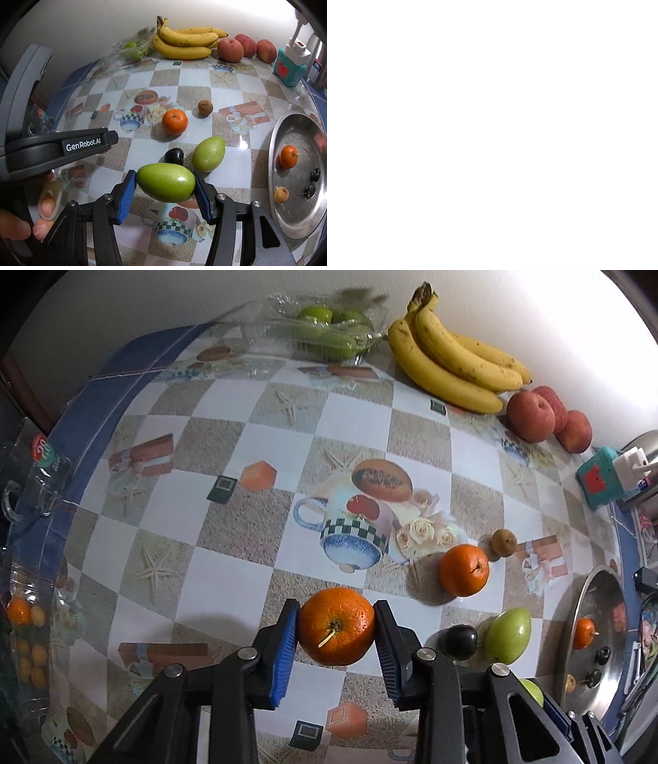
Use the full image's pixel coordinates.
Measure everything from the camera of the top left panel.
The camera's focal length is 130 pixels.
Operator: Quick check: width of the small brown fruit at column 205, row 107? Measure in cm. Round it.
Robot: Approx. 3 cm.
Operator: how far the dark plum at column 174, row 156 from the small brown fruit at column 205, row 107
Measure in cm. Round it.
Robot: Approx. 9 cm.
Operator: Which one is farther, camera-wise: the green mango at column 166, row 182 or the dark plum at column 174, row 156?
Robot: The dark plum.
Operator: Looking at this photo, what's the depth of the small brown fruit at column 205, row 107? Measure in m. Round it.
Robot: Approx. 0.19 m.
